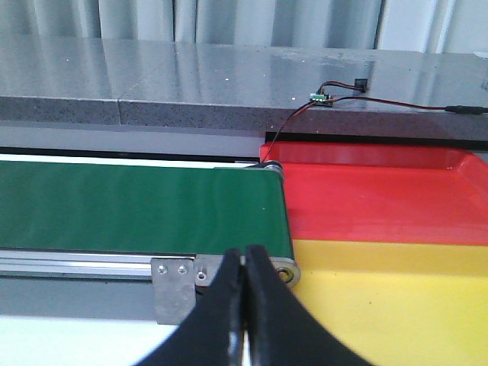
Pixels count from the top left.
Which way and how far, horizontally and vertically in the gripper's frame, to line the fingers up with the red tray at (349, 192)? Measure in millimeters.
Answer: 144 mm to the right, 136 mm down
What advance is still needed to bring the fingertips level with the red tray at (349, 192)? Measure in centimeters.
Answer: about 38.4 cm
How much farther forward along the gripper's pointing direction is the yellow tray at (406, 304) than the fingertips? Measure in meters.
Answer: about 0.179 m
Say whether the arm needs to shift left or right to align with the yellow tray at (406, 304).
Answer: right
